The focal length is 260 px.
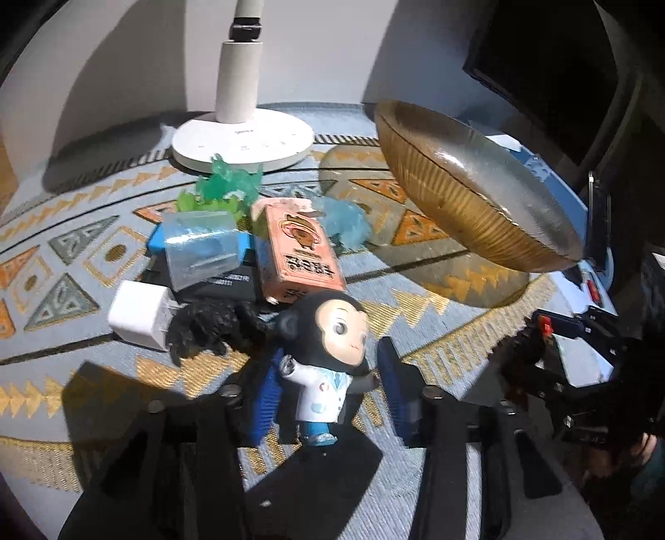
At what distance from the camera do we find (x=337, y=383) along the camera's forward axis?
0.096m

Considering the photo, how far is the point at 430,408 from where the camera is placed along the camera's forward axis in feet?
0.225

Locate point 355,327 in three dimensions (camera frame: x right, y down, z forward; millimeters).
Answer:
(11, 21, 106)

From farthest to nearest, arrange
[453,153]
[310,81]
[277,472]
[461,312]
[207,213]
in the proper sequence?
[453,153] > [310,81] > [461,312] > [207,213] > [277,472]

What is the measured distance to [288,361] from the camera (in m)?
0.098

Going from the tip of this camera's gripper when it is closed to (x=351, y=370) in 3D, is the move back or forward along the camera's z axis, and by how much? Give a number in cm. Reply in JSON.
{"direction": "back", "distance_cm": 3.1}

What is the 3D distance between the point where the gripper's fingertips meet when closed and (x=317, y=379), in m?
0.037

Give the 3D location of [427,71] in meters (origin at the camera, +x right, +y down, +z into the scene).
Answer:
(0.172, -0.362, 0.315)

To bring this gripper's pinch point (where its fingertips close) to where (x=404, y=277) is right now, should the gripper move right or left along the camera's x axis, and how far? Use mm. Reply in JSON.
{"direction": "right", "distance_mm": 53}

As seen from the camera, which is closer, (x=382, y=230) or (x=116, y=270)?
(x=116, y=270)

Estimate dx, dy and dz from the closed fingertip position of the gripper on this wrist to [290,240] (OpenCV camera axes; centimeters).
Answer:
(-2.0, -5.4, 0.0)

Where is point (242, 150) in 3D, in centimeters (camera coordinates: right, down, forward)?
(-7.9, -11.6, 20.3)

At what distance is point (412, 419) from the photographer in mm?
68

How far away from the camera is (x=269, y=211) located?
13.6 centimetres

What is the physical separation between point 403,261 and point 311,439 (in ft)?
0.456

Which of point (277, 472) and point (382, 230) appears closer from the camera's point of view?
point (277, 472)

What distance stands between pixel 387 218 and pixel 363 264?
62 mm

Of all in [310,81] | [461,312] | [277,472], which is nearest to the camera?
[277,472]

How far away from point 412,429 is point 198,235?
0.117 metres

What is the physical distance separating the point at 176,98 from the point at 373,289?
34.2cm

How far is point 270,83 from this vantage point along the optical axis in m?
0.270

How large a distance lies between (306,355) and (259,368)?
19mm

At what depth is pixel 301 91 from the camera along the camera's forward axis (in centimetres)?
29.8

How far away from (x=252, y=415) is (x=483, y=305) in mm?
185

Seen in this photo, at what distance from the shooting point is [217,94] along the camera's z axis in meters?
0.209

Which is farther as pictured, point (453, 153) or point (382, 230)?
point (453, 153)

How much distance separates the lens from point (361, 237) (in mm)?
171
